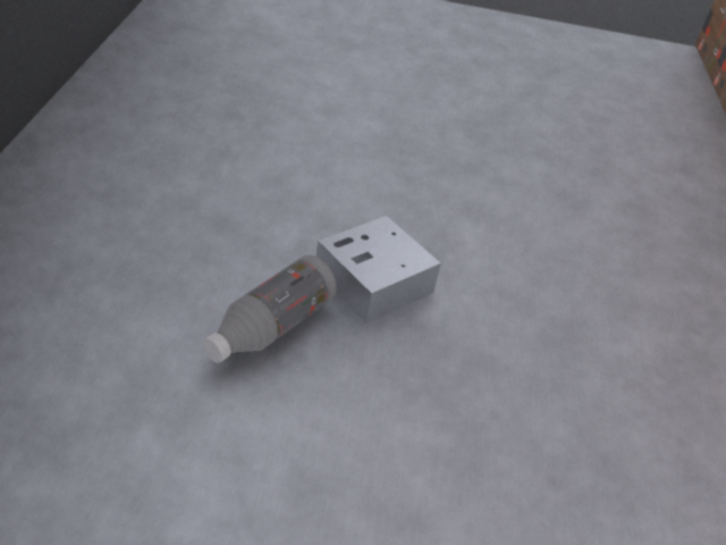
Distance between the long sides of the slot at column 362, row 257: 1.3 cm
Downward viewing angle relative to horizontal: 41°
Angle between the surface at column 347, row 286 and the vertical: 0°
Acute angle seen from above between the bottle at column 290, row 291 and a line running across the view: 52°
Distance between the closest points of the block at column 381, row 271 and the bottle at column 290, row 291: 2.0 cm
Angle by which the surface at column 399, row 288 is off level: 90°
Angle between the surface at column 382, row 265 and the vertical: 90°
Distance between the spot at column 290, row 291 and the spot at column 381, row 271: 12.2 cm
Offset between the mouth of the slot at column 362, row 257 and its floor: 0.8 cm
